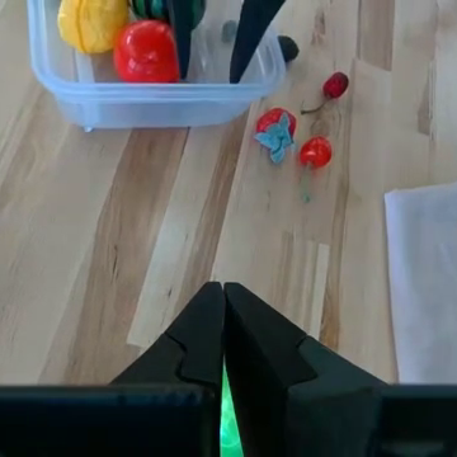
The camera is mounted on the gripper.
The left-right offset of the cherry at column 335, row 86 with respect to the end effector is 12 centimetres right.
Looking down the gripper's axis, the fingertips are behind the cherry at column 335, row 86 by 29 centimetres.
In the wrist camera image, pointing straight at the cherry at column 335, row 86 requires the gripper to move up.
